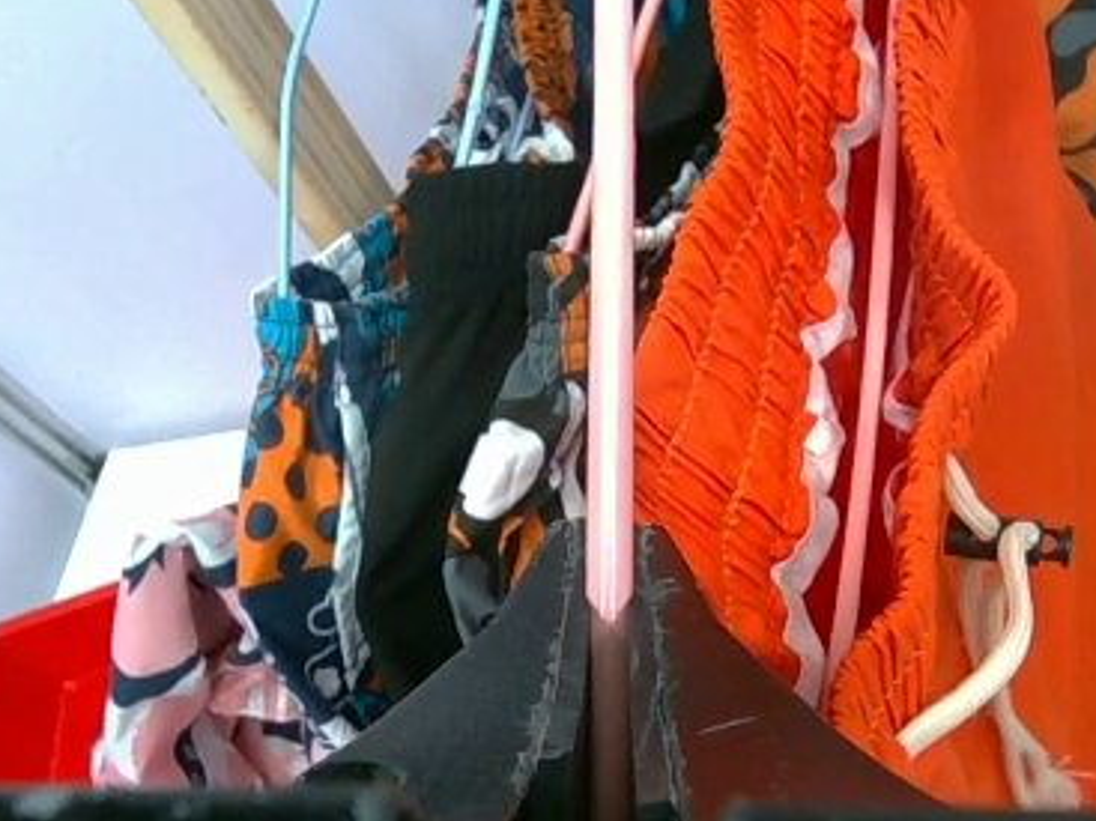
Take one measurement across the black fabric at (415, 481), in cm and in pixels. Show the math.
Physical size ≈ 14.1 cm
Edge pixels: (370, 651), (499, 166)
Apparent size = √((499 − 370)² + (651 − 166)²) = 502 px
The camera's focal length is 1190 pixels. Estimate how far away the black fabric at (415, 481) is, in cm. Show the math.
Distance = focal length × physical size / apparent size = 1190 × 14.1 / 502 = 33.4 cm
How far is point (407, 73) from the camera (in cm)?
65.4
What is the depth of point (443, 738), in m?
0.084
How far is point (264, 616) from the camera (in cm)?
34.7
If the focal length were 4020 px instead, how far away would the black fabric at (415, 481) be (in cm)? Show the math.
Distance = focal length × physical size / apparent size = 4020 × 14.1 / 502 = 112.9 cm
